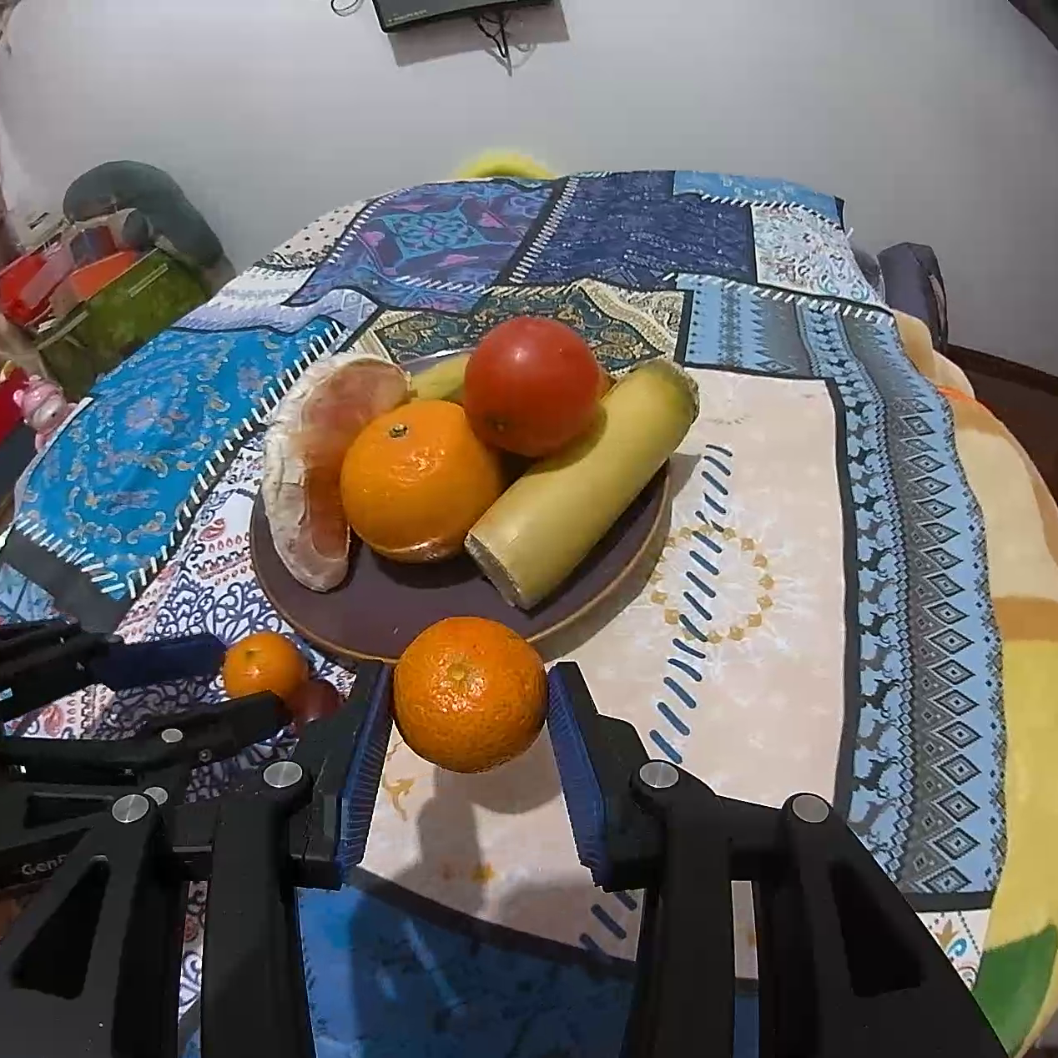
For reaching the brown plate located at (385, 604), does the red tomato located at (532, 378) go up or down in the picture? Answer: down
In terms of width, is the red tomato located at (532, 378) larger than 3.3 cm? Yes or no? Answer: Yes
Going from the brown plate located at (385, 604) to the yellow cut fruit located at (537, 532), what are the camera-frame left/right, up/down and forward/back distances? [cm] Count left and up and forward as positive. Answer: [-5.7, 2.8, -3.5]
